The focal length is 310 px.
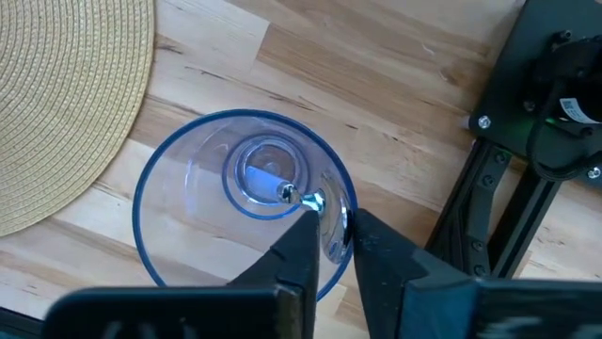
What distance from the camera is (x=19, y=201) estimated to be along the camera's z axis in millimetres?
253

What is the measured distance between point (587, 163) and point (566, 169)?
1.5 cm

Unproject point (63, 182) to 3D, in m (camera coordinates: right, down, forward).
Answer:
(-0.203, 0.009, 0.252)

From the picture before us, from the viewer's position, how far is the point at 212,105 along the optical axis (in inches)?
9.92

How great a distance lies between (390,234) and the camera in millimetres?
83

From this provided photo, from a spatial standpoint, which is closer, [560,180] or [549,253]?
[560,180]

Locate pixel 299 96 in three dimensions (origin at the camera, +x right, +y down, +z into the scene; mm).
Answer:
(-6, -62, 255)

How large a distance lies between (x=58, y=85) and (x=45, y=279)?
167 mm

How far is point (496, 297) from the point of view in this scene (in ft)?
0.120

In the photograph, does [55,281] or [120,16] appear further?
[55,281]

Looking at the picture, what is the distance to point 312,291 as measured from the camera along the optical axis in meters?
0.078

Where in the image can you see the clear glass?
(245, 212)

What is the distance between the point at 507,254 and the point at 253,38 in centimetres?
27.9

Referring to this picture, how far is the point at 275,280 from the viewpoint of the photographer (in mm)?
61

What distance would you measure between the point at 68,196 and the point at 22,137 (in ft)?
0.190

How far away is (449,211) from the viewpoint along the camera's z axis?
266mm

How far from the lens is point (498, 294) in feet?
0.119
